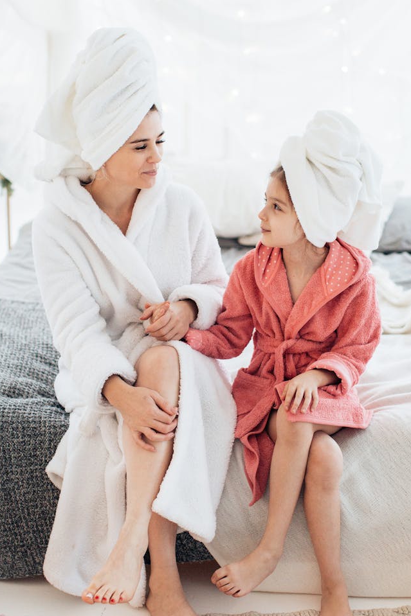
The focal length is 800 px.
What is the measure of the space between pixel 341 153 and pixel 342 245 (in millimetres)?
208

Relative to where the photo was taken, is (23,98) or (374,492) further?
(23,98)

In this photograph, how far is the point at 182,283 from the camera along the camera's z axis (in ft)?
5.78

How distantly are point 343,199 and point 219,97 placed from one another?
1965mm

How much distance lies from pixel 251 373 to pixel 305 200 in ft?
1.33

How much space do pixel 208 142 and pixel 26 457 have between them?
7.76 ft

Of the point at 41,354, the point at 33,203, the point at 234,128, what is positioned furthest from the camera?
the point at 33,203

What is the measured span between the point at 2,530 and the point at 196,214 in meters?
0.78

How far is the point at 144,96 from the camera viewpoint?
1.54 metres

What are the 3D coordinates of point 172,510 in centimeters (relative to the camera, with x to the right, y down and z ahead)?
(-6, 36, 141)

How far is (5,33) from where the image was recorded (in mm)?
2608

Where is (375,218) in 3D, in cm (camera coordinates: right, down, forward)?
(34, -18, 162)

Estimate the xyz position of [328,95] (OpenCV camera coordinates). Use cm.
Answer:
(51, -89, 337)

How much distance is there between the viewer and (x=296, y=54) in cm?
330

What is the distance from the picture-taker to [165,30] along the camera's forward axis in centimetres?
323

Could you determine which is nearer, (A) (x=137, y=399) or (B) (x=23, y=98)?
(A) (x=137, y=399)

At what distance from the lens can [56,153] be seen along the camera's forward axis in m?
1.70

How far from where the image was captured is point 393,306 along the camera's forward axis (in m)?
2.39

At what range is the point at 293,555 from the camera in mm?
1544

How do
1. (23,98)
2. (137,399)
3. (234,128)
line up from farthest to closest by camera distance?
(234,128) > (23,98) > (137,399)

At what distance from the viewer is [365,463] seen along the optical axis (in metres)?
1.56

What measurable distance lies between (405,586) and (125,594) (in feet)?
1.81

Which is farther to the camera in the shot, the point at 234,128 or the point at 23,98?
the point at 234,128
